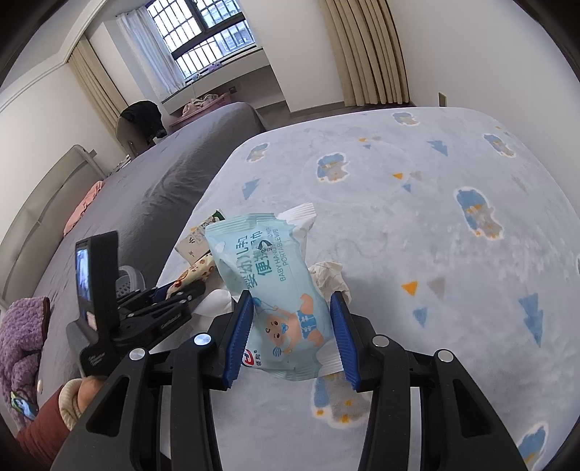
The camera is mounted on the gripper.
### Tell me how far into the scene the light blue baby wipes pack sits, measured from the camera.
0.115 m

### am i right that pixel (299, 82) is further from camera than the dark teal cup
Not in the image

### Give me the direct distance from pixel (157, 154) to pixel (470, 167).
1.218 m

